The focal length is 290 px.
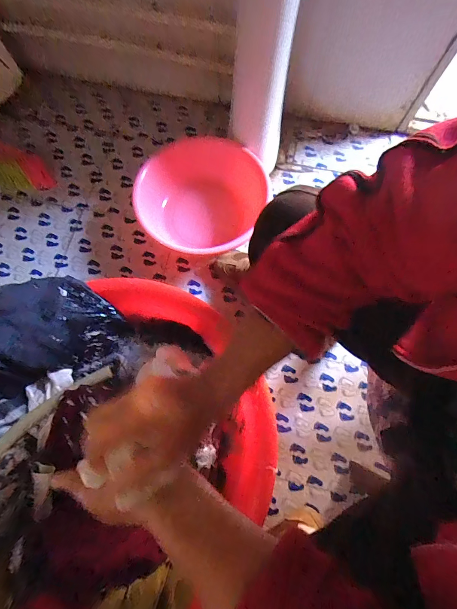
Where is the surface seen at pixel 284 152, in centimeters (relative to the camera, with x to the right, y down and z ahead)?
(18.7, -51.1, 98.9)

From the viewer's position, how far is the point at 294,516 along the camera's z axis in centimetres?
68.4

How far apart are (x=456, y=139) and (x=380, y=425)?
0.486m

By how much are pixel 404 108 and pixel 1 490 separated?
1.437 meters

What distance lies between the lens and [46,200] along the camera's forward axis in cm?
96.8

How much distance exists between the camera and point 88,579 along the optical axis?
532mm

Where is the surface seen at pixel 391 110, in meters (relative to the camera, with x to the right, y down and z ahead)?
(0.521, -0.621, 0.939)

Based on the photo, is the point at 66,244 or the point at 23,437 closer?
the point at 23,437

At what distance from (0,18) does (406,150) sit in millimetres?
1549

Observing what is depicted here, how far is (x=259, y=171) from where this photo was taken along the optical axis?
33.95 inches

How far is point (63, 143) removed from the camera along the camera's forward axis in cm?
104.9

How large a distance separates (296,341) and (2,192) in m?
1.145

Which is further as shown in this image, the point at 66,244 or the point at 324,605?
the point at 66,244

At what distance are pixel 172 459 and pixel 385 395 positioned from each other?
43.5cm

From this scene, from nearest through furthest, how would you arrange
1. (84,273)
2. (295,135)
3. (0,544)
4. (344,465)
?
(0,544) → (344,465) → (84,273) → (295,135)

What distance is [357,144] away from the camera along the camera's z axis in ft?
3.325

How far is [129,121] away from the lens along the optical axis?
3.456 ft

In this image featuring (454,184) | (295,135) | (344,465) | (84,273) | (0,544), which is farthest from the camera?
(295,135)

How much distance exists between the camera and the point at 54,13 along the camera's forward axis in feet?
3.420

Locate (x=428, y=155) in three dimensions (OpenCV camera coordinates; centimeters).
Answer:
(14.7, -11.0, 21.6)

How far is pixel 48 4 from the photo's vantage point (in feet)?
3.341

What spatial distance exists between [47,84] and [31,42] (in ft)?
0.474

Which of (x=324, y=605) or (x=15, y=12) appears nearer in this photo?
(x=324, y=605)
